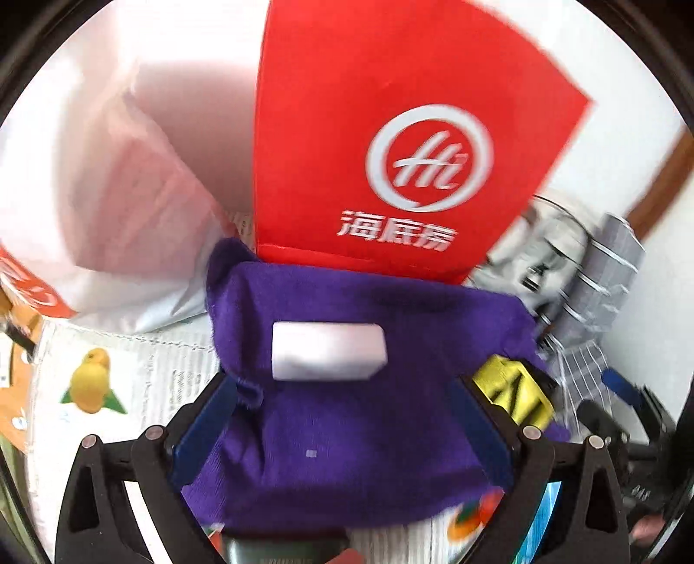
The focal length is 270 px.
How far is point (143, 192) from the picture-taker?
11.1cm

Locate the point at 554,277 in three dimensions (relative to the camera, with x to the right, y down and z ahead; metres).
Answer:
(0.268, -0.030, 0.259)

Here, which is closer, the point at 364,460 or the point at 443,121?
the point at 443,121

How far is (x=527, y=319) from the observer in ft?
0.892

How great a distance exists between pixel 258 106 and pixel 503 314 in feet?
1.041

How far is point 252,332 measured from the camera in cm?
21.1

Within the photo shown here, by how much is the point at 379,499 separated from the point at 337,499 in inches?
1.38

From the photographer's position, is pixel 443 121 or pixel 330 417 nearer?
pixel 443 121

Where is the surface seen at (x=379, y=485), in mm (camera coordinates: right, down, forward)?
(30, 149, 179)

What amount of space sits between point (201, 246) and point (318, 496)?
0.702ft

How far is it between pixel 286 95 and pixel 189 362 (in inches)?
8.29

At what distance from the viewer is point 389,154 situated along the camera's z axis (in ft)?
0.476

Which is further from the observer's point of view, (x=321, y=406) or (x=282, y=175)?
(x=321, y=406)

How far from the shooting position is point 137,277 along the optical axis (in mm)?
131

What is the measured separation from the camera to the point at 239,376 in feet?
0.561

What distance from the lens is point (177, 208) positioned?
0.145 metres

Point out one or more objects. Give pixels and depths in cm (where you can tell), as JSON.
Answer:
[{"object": "white plastic bag", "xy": [109, 217]}, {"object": "red paper bag", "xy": [391, 152], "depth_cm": 14.4}, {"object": "purple towel", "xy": [347, 434], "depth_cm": 19.7}, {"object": "fruit-print tablecloth", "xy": [91, 386]}, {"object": "yellow pouch", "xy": [516, 391], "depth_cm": 22.7}, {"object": "white foam block", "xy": [328, 350], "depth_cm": 17.9}]

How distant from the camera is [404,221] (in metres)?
0.195
